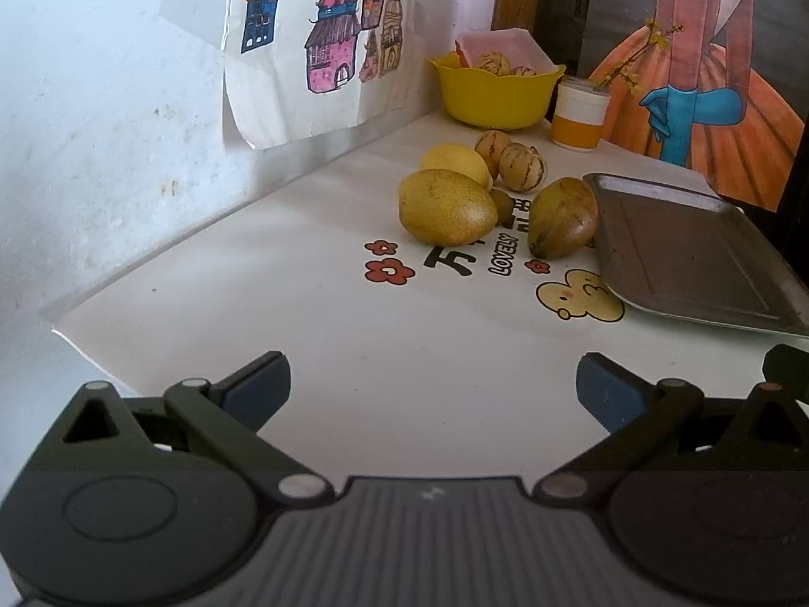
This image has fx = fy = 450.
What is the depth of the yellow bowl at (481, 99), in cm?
67.3
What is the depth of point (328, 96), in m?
0.387
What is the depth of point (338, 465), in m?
0.148
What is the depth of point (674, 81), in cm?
84.6
